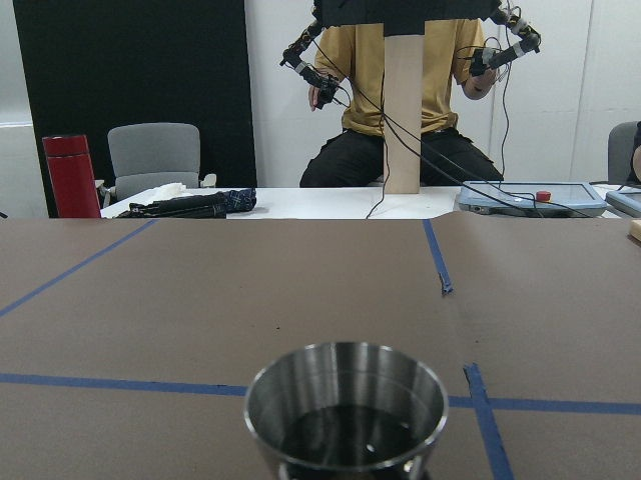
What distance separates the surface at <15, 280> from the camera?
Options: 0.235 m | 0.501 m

0.501 m

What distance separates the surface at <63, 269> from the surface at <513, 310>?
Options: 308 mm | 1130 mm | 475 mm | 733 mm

475 mm

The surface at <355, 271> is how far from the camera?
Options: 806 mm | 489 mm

489 mm

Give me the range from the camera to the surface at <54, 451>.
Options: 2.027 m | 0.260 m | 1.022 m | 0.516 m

0.260 m

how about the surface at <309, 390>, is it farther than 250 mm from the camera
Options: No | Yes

No

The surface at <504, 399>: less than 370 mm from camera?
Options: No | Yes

Yes

